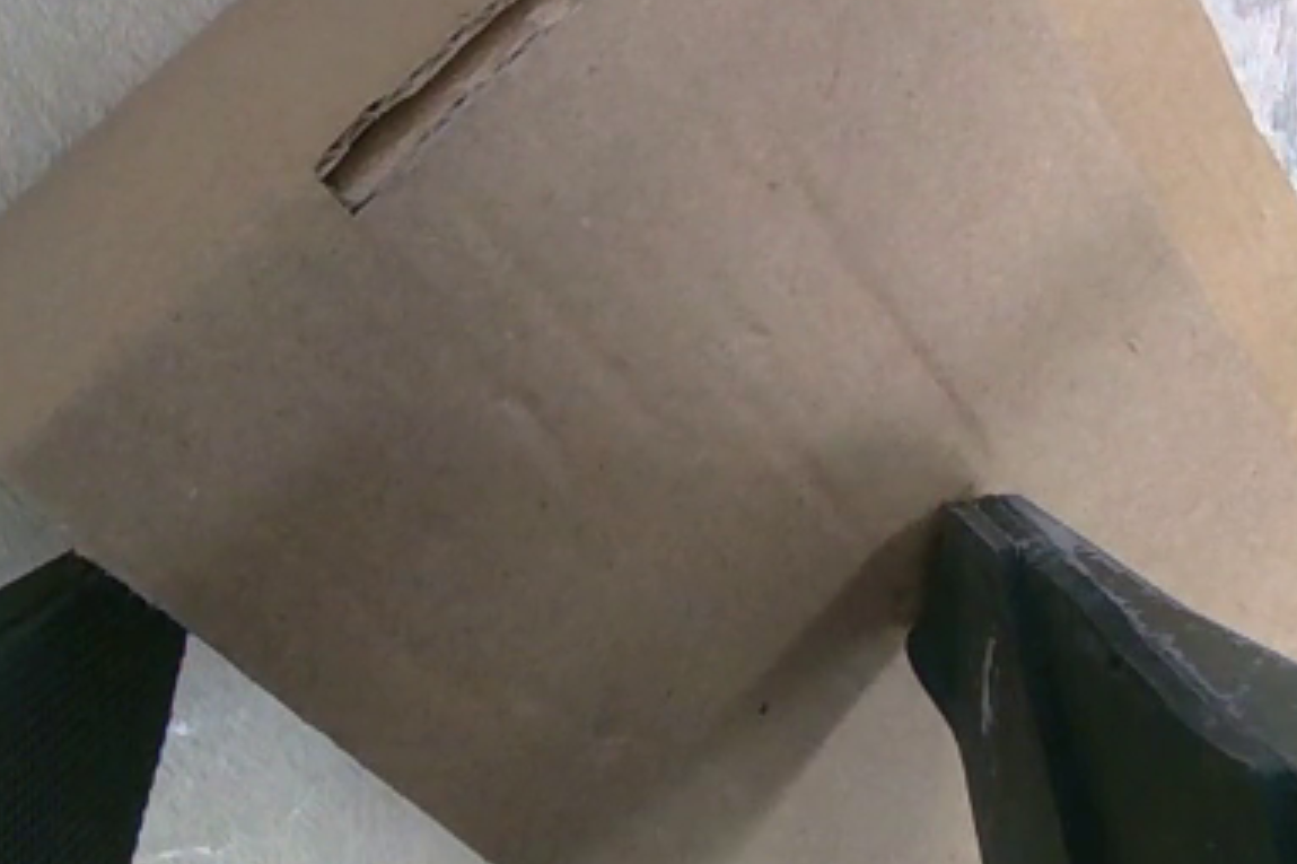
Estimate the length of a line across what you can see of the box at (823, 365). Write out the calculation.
Real size ≈ 8.9 cm
Edge pixels: (364, 762), (1105, 122)
Size in the image = √((1105 − 364)² + (762 − 122)²) = 979 px
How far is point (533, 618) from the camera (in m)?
0.123
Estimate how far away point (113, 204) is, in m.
0.125
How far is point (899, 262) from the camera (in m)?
0.132
